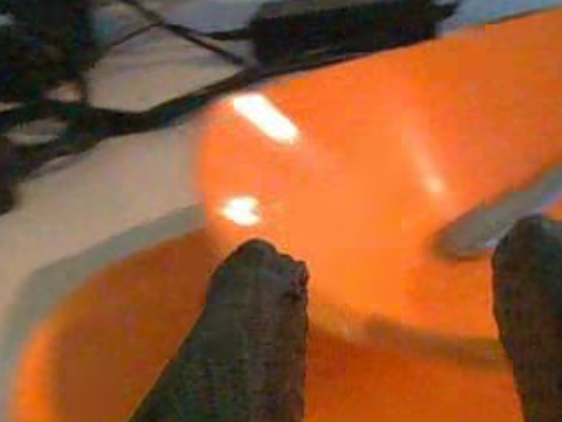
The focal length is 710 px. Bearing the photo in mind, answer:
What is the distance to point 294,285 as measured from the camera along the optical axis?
0.095 metres

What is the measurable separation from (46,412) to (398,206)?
0.125 m

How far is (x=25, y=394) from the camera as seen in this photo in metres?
0.185

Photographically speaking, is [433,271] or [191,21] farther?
[191,21]

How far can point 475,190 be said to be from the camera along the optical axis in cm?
24.1

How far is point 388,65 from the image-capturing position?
0.839ft

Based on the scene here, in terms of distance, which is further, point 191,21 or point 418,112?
point 191,21

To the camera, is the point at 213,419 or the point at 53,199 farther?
the point at 53,199

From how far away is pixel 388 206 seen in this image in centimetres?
23.7

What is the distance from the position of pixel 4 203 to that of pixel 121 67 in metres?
0.217

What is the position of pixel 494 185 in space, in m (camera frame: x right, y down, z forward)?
(0.074, -0.008, 0.239)

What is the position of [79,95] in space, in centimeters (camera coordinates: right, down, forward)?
(-11.5, -6.6, 42.0)

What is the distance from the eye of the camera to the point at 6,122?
44.8 centimetres

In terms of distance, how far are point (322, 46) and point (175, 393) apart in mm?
431

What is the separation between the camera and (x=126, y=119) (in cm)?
42.1

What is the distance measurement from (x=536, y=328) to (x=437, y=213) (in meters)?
0.157

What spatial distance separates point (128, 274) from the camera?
22.8 cm

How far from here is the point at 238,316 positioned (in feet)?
0.268

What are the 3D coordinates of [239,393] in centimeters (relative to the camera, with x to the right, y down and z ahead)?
(-0.4, 1.8, 6.9)

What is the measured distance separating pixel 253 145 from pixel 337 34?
0.271m

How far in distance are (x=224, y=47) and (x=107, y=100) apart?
99 mm

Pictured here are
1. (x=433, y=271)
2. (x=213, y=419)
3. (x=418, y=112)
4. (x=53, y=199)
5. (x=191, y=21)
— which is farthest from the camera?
(x=191, y=21)

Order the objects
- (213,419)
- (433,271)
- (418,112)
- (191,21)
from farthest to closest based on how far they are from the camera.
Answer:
(191,21), (418,112), (433,271), (213,419)
